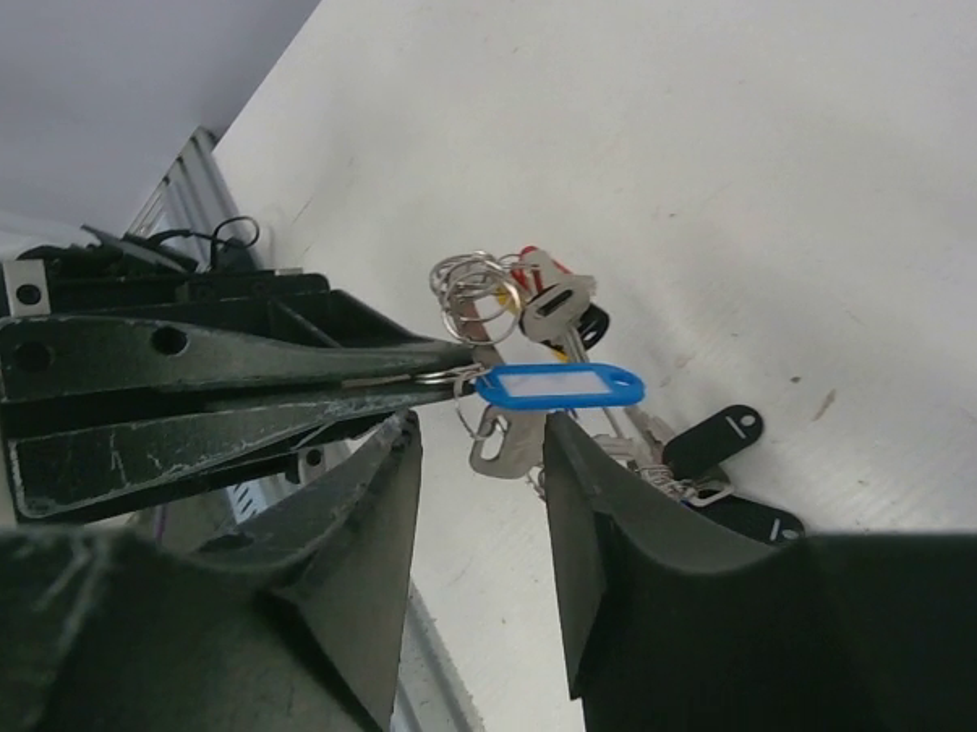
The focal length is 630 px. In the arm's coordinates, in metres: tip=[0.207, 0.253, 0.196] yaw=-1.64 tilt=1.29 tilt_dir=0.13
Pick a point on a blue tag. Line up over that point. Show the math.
Blue tag: pixel (563, 384)
Spot straight below the gripper: (710, 496)
Offset right in the picture ≈ 0.008 m (measured in the arm's xy plane; from this camera angle, the point appears left of the landing spot)
Offset up in the picture ≈ 0.015 m
Picture right, in the arm's axes = (cos(yaw), sin(yaw)) = (cos(-1.64), sin(-1.64)) = (-0.069, -0.998)
Picture up, in the arm's axes = (-sin(yaw), cos(yaw)) = (0.998, -0.069)
Move = offset right × picture right + offset up × picture up = 0.008 × (-0.069, -0.998) + 0.015 × (0.998, -0.069) = (0.014, -0.009) m
Goal = tip + move = (0.207, 0.253) + (0.014, -0.009) = (0.221, 0.244) m
Distance to move = √(0.014² + (-0.009)²) = 0.017 m
Lined up before moving (within 0.02 m)? 0.017 < 0.02, so yes
